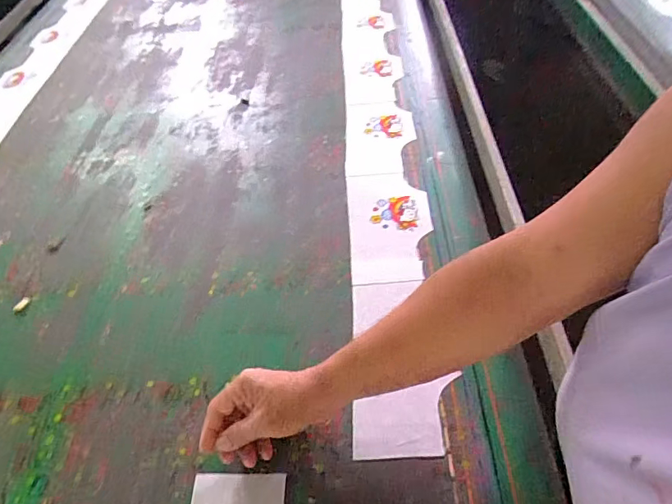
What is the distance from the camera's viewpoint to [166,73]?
45.17 inches

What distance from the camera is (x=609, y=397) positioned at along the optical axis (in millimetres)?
349

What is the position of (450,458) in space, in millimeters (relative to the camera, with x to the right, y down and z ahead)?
(130, 233, 514)

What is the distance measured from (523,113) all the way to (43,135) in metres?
1.428

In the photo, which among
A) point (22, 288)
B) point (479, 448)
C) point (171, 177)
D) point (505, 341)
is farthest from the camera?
point (171, 177)

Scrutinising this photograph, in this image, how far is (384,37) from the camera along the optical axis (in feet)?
3.820

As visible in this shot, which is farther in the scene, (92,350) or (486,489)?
(92,350)

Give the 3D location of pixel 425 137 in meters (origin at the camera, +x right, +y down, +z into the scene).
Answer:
(0.177, -0.226, 0.901)

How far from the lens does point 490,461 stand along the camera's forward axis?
19.87 inches

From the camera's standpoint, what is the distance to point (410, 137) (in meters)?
0.896

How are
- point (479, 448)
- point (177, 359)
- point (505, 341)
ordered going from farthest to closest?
point (177, 359)
point (479, 448)
point (505, 341)

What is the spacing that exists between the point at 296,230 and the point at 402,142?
0.959ft

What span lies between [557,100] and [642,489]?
149.4cm

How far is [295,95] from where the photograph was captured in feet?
3.384

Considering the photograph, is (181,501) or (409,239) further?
(409,239)

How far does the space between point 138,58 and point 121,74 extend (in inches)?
3.22

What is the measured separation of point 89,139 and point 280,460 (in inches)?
31.36

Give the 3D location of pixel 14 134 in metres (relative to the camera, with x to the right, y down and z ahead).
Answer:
(-0.689, -0.253, 1.003)

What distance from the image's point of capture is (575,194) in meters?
0.400

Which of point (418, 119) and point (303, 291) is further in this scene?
point (418, 119)

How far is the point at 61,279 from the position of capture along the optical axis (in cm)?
73.5

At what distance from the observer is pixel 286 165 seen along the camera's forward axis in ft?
2.869

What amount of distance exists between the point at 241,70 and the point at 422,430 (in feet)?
3.028
